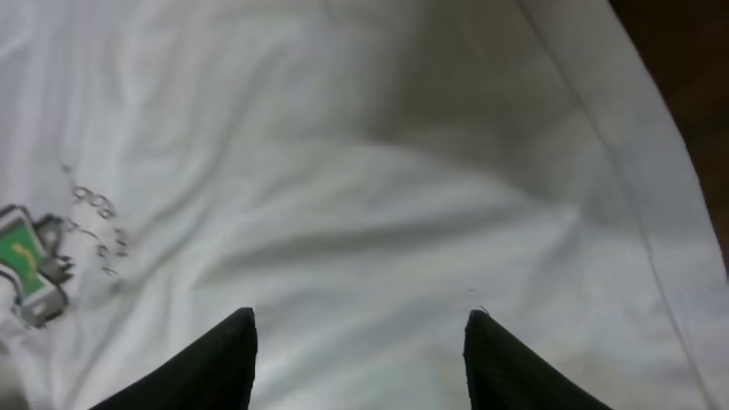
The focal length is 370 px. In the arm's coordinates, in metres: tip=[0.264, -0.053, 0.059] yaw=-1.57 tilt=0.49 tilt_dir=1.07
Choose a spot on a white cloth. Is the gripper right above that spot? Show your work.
White cloth: pixel (378, 165)
Where the gripper would land: (432, 254)
Error right in the image ≈ -0.026 m
Error up in the image ≈ 0.037 m
Image right, in the arm's axes = (cos(yaw), sin(yaw)) = (cos(-1.57), sin(-1.57)) = (0.001, -1.000)
Image up, in the arm's axes = (-sin(yaw), cos(yaw)) = (1.000, 0.001)
Move = error right × image right + error up × image up = -0.026 × (0.001, -1.000) + 0.037 × (1.000, 0.001) = (0.037, 0.026) m
Target = tip + move = (0.264, -0.053) + (0.037, 0.026) = (0.301, -0.027) m
Distance to move = √(0.037² + 0.026²) = 0.045 m
Lined up (within 0.02 m)? 0.045 ≥ 0.02, so no
